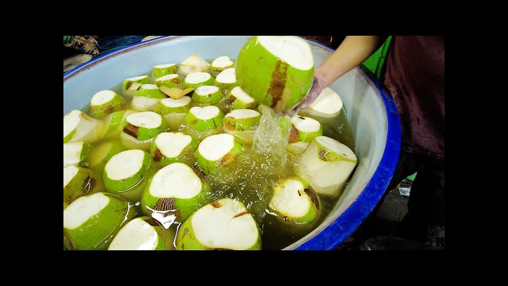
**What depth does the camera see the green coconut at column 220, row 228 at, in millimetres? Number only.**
669

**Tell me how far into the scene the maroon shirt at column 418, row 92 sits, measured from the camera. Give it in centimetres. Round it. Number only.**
84

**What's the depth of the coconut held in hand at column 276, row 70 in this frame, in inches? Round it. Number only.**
25

